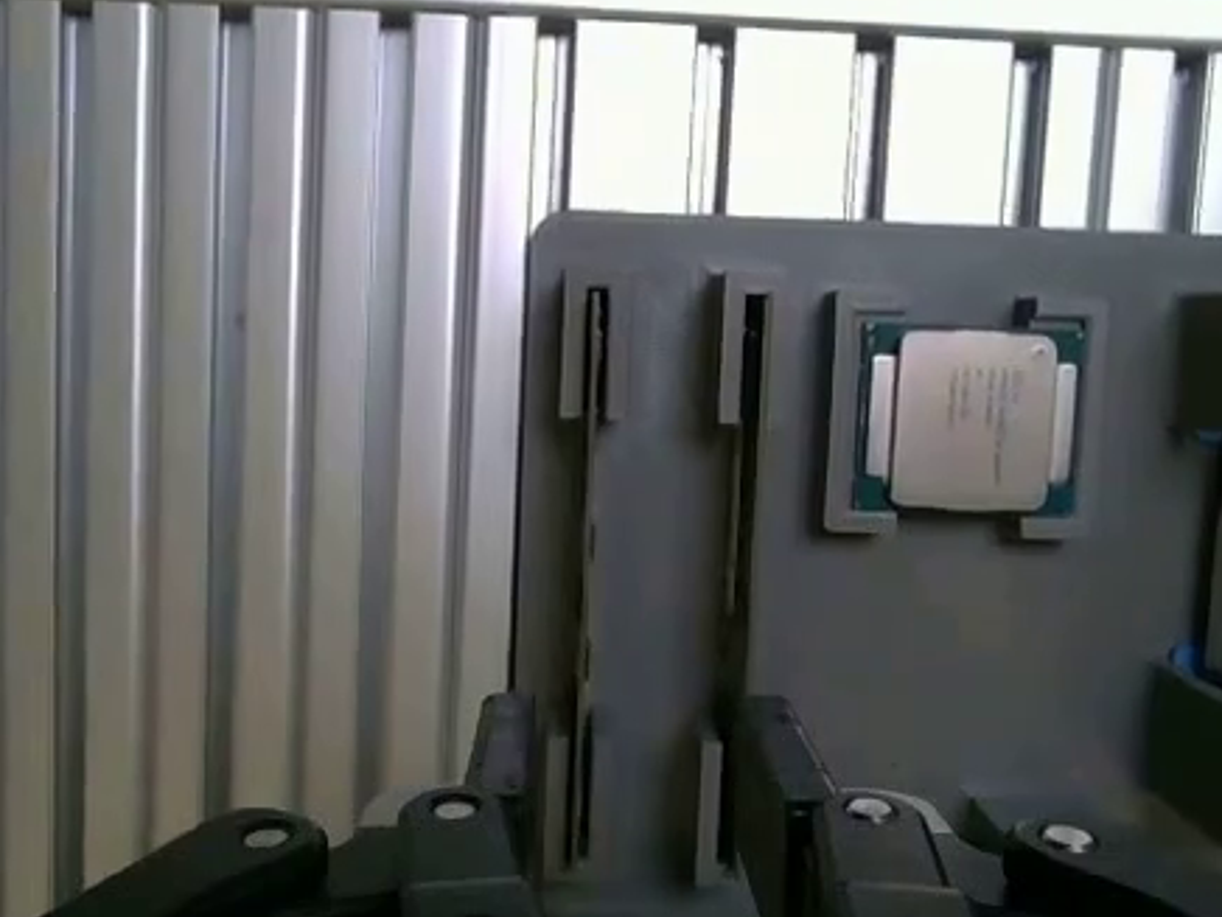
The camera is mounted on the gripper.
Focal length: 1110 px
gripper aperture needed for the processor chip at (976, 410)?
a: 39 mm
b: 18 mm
a
